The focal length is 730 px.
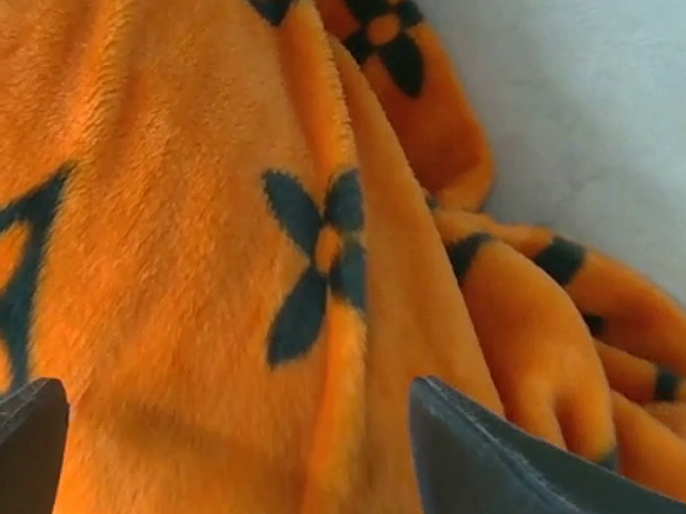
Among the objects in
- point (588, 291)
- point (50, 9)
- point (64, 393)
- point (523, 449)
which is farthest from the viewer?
point (588, 291)

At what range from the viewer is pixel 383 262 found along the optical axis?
17.2 centimetres

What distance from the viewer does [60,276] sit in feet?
0.516

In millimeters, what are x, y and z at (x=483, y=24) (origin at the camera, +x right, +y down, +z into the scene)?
(46, -78, 259)

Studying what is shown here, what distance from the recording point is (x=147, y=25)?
0.177m

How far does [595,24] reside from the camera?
239 mm

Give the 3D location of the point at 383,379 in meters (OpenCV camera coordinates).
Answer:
(0.008, 0.027, 0.160)

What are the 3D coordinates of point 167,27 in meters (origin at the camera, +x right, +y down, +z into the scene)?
(-0.044, -0.057, 0.180)

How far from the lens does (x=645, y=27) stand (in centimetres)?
23.1

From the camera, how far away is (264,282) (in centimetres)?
16.5

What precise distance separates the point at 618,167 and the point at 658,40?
3.7cm

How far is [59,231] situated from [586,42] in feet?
0.562

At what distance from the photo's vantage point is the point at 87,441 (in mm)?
152

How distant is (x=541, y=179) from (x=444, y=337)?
102 mm

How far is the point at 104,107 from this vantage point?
0.551 feet

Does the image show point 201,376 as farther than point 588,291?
No

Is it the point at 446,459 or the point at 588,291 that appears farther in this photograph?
the point at 588,291

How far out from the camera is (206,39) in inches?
7.24

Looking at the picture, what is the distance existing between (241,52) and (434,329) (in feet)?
0.281

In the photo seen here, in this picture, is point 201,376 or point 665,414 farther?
point 665,414

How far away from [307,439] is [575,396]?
0.067 meters

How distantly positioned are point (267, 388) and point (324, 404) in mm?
13

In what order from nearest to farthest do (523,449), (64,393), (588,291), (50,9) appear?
(523,449)
(64,393)
(50,9)
(588,291)
